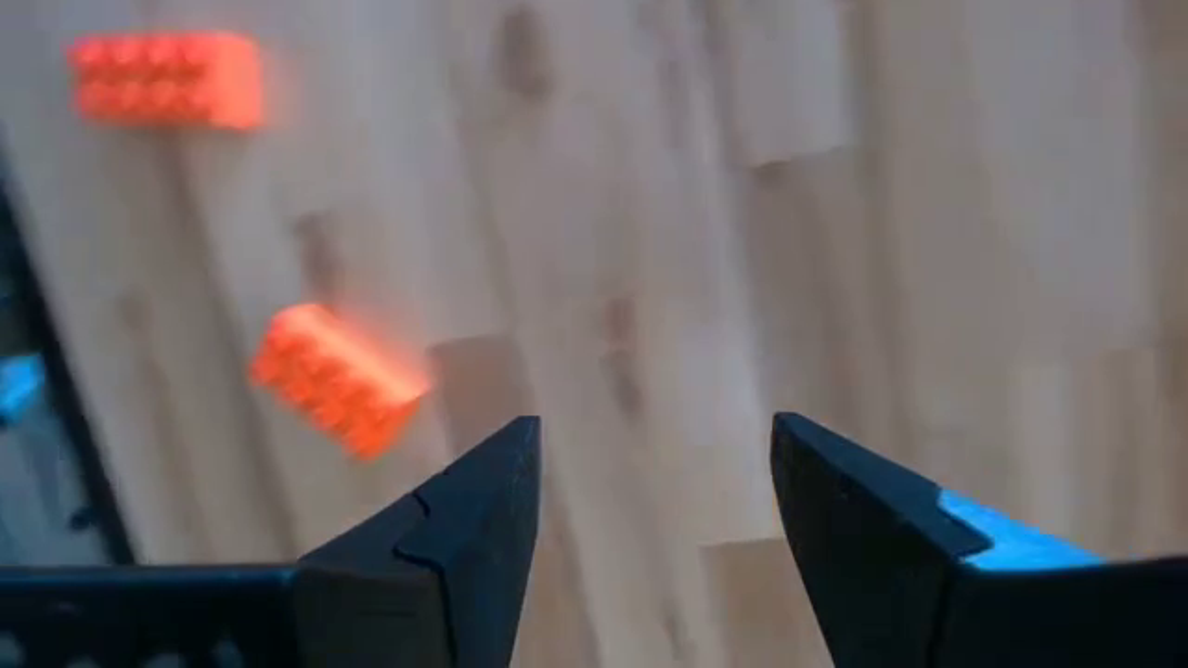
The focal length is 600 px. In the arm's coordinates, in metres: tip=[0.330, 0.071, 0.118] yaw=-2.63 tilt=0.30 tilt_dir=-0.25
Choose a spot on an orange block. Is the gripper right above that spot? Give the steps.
Orange block: at (154, 77)
Going straight down, the gripper lands at: (706, 337)
Gap right in the image ≈ -0.210 m
Gap up in the image ≈ 0.098 m
Image right, in the arm's axes = (cos(yaw), sin(yaw)) = (cos(-2.63), sin(-2.63)) = (-0.872, -0.490)
Image up, in the arm's axes = (-sin(yaw), cos(yaw)) = (0.490, -0.872)
Move = gap right × image right + gap up × image up = -0.210 × (-0.872, -0.490) + 0.098 × (0.490, -0.872) = (0.231, 0.017) m
Target = tip + move = (0.330, 0.071) + (0.231, 0.017) = (0.561, 0.088) m
Distance to move = √(0.231² + 0.017²) = 0.232 m
Lined up (within 0.02 m)? 0.232 ≥ 0.02, so no
